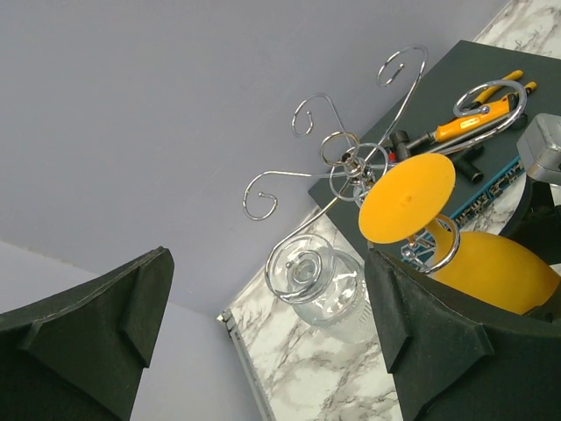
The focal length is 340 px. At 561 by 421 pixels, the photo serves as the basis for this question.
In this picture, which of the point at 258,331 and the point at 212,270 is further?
the point at 212,270

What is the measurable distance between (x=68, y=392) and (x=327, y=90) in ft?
2.209

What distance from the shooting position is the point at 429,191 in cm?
22.5

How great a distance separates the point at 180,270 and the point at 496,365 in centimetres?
72.9

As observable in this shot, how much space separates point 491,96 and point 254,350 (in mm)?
643

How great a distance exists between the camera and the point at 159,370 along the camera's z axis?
572 millimetres

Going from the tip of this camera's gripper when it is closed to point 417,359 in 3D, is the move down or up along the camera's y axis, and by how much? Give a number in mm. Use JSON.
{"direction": "down", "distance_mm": 23}

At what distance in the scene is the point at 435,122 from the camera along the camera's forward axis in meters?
0.629

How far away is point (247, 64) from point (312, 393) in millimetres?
571

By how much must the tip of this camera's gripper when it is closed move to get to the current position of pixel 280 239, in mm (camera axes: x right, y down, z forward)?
(1, 38, 656)

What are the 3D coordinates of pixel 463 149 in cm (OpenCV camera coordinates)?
(28.5, -10.3, 54.0)

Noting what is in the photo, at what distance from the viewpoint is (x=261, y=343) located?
0.698 meters

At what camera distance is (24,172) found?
1.744ft

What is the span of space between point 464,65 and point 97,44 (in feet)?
2.097

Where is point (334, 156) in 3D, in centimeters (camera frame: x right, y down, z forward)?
(11.1, -12.7, 75.0)

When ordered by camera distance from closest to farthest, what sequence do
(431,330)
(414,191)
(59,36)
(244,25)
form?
(431,330) → (414,191) → (59,36) → (244,25)

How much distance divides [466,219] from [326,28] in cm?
40.9

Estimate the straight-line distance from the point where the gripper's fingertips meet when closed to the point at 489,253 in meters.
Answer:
0.186

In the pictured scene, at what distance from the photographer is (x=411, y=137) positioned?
2.129ft

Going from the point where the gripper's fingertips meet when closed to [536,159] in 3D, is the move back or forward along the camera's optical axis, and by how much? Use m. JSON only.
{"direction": "forward", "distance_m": 0.053}

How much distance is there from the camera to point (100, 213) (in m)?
0.610

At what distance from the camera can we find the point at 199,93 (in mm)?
584

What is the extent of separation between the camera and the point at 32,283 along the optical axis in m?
0.531

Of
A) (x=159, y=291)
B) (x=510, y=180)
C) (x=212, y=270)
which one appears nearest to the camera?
(x=159, y=291)

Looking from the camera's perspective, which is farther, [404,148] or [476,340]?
[404,148]

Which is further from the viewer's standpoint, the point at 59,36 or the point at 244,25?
the point at 244,25

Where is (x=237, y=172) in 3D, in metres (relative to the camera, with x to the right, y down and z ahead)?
(-0.090, -0.084, 0.684)
